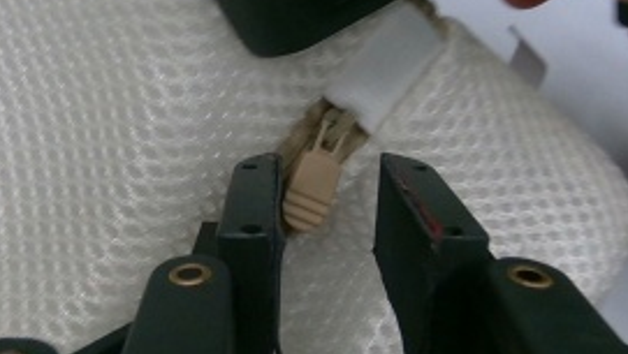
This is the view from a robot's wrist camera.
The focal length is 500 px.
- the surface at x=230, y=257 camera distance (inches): 2.7
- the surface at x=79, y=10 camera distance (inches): 3.8
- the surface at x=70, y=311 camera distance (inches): 3.8
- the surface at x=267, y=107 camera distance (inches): 4.2
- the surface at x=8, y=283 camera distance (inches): 4.0
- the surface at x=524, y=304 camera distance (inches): 2.5
